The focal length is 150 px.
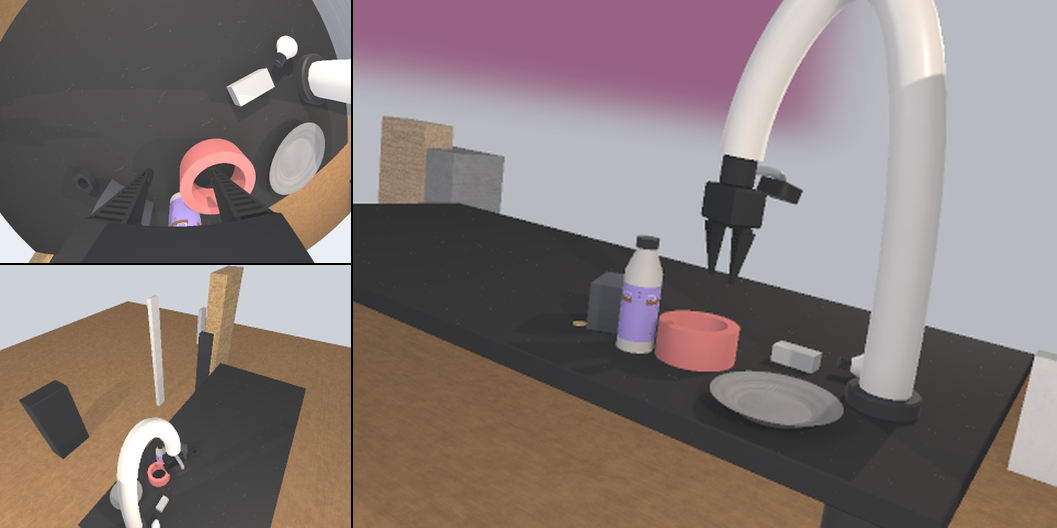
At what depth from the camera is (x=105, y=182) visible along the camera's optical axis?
251mm

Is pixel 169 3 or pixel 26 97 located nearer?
pixel 169 3

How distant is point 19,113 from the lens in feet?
0.71

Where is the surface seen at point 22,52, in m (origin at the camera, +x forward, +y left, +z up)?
(0.179, 0.323, 0.167)

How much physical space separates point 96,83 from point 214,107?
176 millimetres

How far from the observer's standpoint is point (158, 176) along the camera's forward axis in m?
0.24

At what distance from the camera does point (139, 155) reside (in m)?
0.23

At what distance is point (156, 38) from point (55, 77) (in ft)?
0.60

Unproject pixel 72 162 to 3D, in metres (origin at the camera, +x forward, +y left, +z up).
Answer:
(0.243, 0.194, -0.059)

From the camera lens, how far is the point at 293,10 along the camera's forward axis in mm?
156

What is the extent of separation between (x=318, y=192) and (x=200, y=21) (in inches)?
101.99

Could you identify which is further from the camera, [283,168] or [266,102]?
[283,168]

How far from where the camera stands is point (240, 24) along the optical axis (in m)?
0.17

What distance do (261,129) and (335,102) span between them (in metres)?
0.22

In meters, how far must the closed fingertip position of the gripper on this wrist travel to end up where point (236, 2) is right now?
0.25

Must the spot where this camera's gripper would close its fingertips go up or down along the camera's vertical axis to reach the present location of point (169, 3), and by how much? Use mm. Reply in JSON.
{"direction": "up", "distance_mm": 218}

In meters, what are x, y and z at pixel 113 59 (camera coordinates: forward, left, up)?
(0.193, 0.089, 0.104)

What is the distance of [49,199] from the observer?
0.917ft

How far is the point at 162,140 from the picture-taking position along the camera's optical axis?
0.23m

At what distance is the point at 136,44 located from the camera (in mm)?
187

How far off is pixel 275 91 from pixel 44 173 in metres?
0.48

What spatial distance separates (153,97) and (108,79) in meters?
0.07

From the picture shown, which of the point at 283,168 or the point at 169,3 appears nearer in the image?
the point at 169,3

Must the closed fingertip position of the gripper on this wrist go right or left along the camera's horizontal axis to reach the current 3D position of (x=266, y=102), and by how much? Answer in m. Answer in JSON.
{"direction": "right", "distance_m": 0.137}

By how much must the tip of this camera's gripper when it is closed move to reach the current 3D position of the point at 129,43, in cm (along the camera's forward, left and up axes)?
(5.3, 6.9, 15.9)
